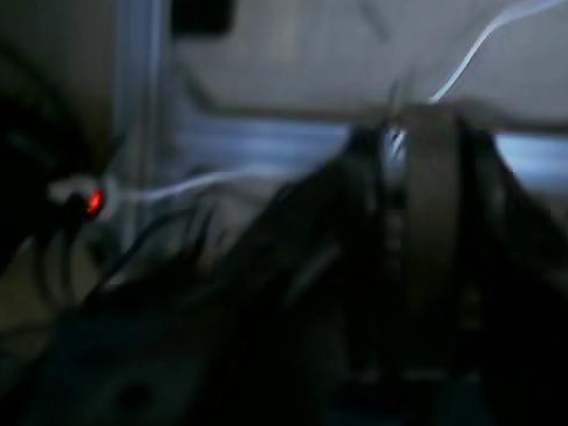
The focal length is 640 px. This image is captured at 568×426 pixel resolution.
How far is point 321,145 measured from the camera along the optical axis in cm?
78.6

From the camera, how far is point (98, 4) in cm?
87.4

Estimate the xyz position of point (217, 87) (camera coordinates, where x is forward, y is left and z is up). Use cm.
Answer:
(87.4, 8.3, 16.8)

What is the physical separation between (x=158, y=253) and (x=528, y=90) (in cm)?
52.0

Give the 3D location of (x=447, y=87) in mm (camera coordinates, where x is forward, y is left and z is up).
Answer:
(743, -198, 152)

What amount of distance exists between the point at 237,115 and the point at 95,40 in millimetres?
205

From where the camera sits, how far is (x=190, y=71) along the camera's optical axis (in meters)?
0.89

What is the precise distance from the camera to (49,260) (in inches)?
32.35

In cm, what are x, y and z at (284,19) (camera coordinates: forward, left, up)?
(82.6, -0.3, 25.0)

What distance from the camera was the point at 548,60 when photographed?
0.71m

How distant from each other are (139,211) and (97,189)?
56mm

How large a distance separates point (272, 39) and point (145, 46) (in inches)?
6.26

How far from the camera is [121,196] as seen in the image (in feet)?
2.80

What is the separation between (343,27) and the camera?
2.600ft

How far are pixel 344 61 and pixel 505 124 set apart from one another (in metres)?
0.22

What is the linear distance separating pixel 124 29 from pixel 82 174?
0.19 metres

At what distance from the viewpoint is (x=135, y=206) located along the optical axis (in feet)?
2.80

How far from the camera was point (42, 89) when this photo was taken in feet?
3.00
